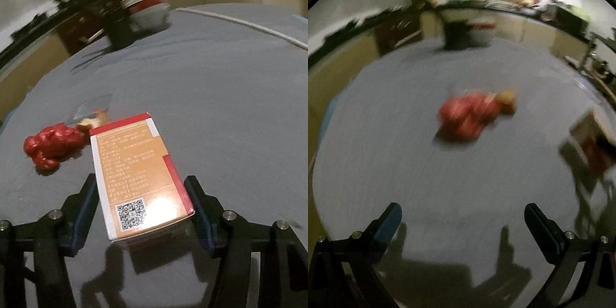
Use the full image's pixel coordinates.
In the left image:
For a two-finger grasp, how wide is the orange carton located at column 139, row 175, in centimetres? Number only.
4.5
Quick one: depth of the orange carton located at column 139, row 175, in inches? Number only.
4.1
